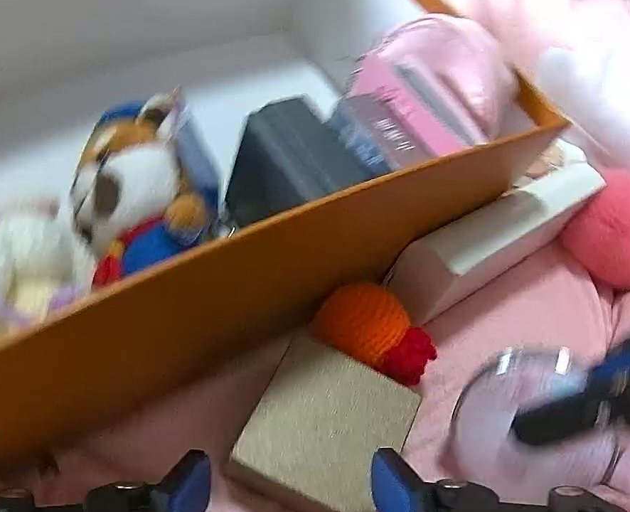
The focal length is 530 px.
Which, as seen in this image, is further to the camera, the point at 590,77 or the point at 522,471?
the point at 590,77

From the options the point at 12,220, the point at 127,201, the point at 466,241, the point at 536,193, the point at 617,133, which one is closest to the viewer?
the point at 12,220

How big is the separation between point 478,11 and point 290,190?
11.46 inches

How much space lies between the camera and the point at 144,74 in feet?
1.086

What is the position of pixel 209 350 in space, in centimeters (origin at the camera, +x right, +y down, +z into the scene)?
(-4.4, 3.8, 21.4)

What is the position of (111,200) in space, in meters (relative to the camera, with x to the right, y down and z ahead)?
(-0.083, -0.025, 0.209)

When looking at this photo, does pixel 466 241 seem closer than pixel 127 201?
No

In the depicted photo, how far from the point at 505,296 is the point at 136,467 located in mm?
220

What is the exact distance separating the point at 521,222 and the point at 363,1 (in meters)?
0.175

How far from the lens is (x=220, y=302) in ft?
0.577

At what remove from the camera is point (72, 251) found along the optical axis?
7.95 inches

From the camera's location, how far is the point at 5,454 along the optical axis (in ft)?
0.553

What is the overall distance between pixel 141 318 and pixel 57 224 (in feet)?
0.251

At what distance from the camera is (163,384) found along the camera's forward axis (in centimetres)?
21.3

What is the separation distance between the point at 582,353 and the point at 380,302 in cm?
14.2

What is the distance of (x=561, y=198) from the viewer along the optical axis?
286 millimetres

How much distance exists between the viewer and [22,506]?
78 millimetres

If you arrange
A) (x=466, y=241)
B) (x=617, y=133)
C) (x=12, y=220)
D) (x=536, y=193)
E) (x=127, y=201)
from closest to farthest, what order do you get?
(x=12, y=220) < (x=127, y=201) < (x=466, y=241) < (x=536, y=193) < (x=617, y=133)

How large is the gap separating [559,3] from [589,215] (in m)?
0.191

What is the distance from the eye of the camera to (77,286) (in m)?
0.201

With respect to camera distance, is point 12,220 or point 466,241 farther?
point 466,241

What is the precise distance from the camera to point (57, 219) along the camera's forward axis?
20.6cm

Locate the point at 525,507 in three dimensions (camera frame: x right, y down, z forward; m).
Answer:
(0.043, 0.049, 0.092)
